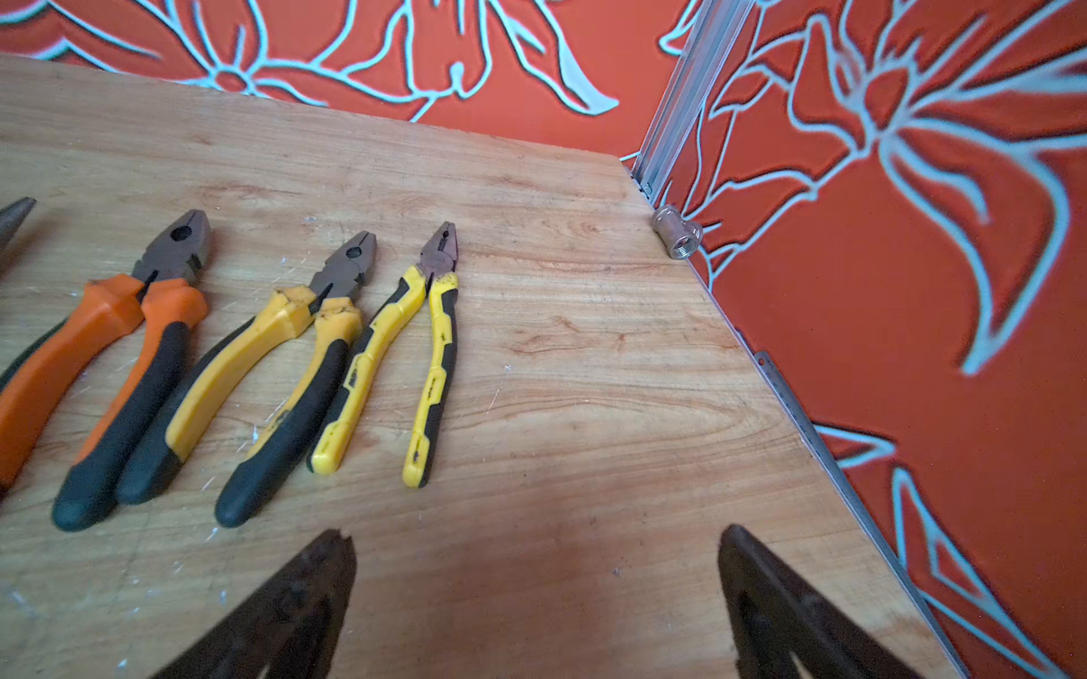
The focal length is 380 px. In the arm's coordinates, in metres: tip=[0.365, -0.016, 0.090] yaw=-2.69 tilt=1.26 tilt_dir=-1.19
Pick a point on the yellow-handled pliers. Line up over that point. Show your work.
Yellow-handled pliers: at (428, 276)
Going straight down, the gripper lands at: (488, 617)
Offset right in the image ≈ -0.056 m
Offset up in the image ≈ 0.159 m
Image right, in the arm's axes = (cos(yaw), sin(yaw)) = (cos(-2.69), sin(-2.69)) = (-0.900, -0.436)
Image up, in the arm's axes = (-sin(yaw), cos(yaw)) = (0.436, -0.900)
Move = offset right × image right + offset up × image up = -0.056 × (-0.900, -0.436) + 0.159 × (0.436, -0.900) = (0.120, -0.119) m
Goal = tip + move = (0.365, -0.016) + (0.120, -0.119) = (0.485, -0.135) m
Distance to move = √(0.120² + (-0.119)²) = 0.169 m
Lined up to begin with (within 0.02 m)? 0.169 ≥ 0.02, so no
